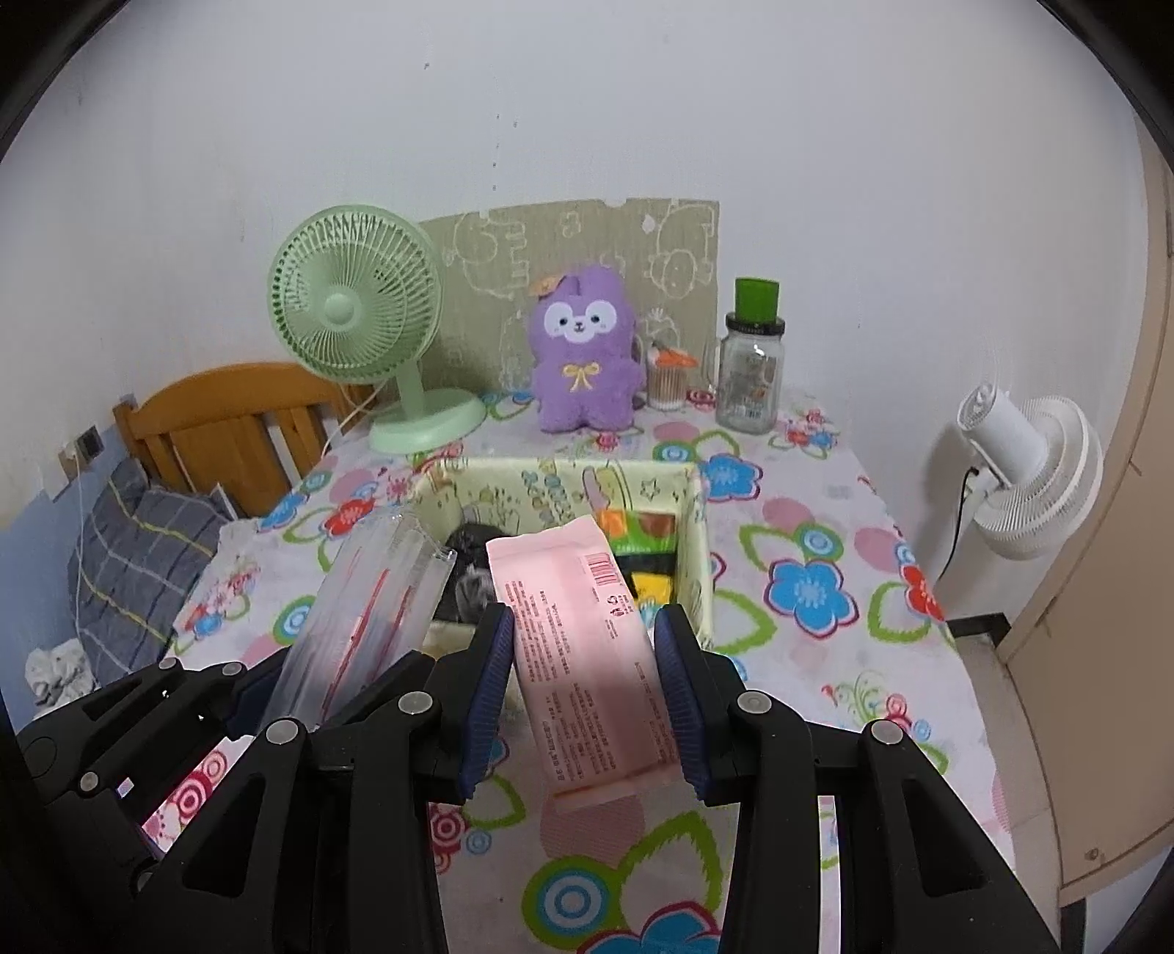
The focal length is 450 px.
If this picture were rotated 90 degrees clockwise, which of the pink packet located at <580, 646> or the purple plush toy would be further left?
the pink packet
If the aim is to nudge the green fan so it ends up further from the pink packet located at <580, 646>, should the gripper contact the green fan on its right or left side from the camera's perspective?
right
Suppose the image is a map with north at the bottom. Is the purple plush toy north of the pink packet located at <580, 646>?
no
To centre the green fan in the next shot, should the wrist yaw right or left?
left
